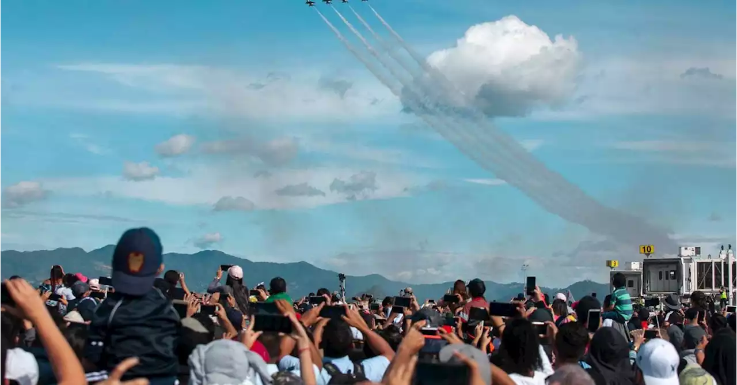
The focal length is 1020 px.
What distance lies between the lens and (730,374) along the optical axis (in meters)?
13.2

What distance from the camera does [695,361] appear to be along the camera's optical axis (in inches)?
549

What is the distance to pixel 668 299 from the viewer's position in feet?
86.6

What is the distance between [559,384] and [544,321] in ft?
12.8

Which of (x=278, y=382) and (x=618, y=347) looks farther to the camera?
(x=618, y=347)

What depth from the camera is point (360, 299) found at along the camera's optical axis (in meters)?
29.9

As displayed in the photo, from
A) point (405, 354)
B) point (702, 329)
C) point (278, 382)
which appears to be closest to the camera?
point (405, 354)

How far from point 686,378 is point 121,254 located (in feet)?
23.5

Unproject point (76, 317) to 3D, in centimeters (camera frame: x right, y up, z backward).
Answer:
(-337, -145, -1178)

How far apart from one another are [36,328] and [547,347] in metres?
8.31

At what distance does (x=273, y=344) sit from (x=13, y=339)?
8.34 feet

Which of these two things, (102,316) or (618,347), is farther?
(618,347)

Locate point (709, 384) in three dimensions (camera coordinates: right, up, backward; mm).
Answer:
(3901, -2200, -11680)

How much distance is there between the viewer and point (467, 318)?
14711 mm

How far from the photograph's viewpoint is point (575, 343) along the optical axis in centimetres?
1025

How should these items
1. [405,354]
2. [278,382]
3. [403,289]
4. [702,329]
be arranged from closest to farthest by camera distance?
[405,354], [278,382], [702,329], [403,289]

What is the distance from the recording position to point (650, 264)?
54.7 metres

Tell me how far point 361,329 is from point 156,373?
325 cm

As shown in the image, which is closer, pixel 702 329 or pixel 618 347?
pixel 618 347

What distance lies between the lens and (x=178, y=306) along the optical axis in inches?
363

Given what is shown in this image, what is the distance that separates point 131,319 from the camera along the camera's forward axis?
25.2 feet

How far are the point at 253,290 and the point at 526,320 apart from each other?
9.80m

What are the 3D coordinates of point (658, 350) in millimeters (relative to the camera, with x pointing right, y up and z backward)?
(2920, -1583, -10250)
